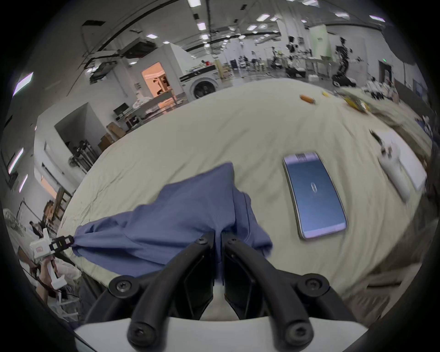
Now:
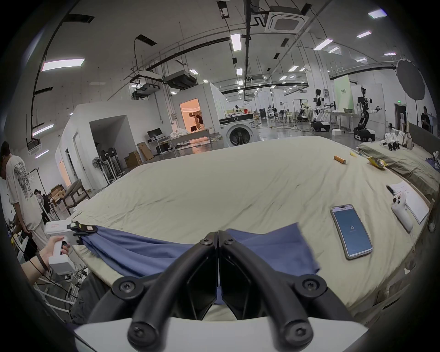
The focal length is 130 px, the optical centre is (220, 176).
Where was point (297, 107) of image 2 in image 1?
[270, 55]
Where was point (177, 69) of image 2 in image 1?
[132, 38]
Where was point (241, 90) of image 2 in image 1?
[207, 44]
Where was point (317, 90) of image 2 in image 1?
[290, 37]
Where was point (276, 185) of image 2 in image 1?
[219, 135]
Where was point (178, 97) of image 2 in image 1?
[139, 65]
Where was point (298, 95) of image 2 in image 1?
[270, 43]
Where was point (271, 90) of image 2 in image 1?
[241, 41]
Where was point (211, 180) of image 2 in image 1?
[157, 144]
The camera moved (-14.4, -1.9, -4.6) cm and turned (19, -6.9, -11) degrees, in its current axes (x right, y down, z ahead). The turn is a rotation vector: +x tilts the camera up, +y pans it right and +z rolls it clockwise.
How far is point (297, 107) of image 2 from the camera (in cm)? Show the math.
Match in image 1: (270, 55)
Lens distortion: too large to triangulate
Depth by eye ≈ 646.0 cm
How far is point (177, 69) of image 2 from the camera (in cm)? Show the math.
Match in image 1: (132, 38)
Lens distortion: too large to triangulate
Depth by eye ≈ 621.2 cm
